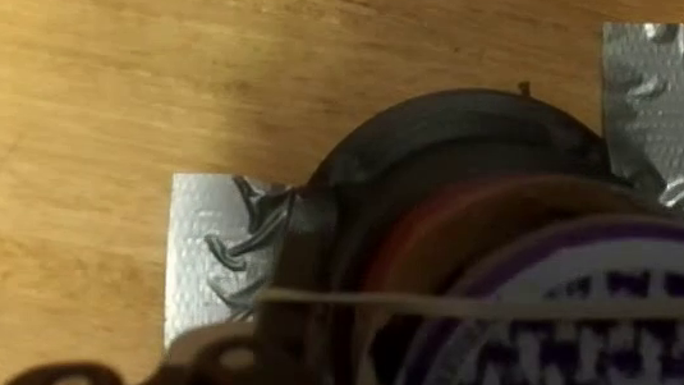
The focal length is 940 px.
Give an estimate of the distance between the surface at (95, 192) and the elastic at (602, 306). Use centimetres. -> approx. 16.4 cm
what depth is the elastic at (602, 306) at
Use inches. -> approx. 4.9 in
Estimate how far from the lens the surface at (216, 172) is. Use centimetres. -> approx. 25.3 cm
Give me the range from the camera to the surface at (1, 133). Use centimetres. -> approx. 25.2 cm
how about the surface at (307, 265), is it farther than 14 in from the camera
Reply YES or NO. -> NO
